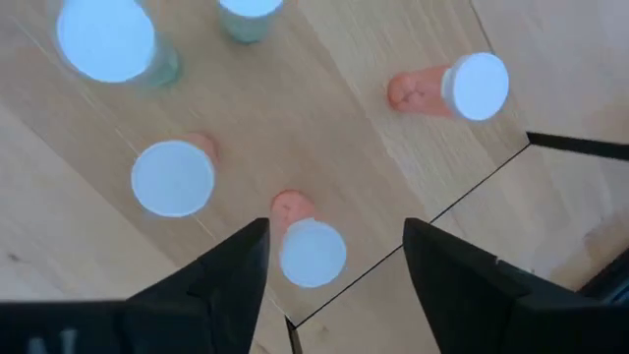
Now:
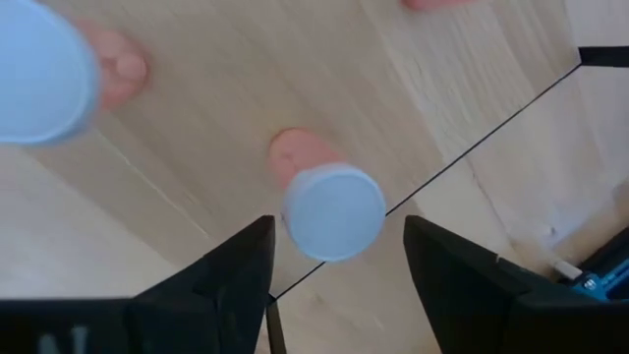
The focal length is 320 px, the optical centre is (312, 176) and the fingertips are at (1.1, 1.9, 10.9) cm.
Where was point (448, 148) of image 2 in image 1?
[430, 205]
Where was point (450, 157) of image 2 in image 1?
[434, 212]
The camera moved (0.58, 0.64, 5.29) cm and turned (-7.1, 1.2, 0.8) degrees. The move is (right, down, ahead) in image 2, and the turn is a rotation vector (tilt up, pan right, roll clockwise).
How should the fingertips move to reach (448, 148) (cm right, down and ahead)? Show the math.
In image 1: (430, 205)
Lens distortion: small
Without the rotation = (430, 205) rotated by (7.1, -1.2, -0.8) degrees = (422, 164)
Parallax in x = 422 - 448 = -26 px
Pixels from centre = 422 - 312 = 110 px
Depth = (focal length * move right - pixels from centre * move ahead) / parallax = (320 * 0.58 - 110 * 5.29) / (-26) = (185.6 - 581.9) / (-26) = -396.3 / (-26) = 15.2 cm
Right of the camera = (x - centre x) * depth / focal length = (448 - 312) * 15.2 / 320 = 6.5 cm
Down from the camera = (y - centre y) * depth / focal length = (148 - 176) * 15.2 / 320 = -1.3 cm
Offset = (right, down, depth) - fingertips = (6.5, -1.3, 15.2) - (1.1, 1.9, 10.9) = (5.4, -3.2, 4.3) cm
Between the fingers? no
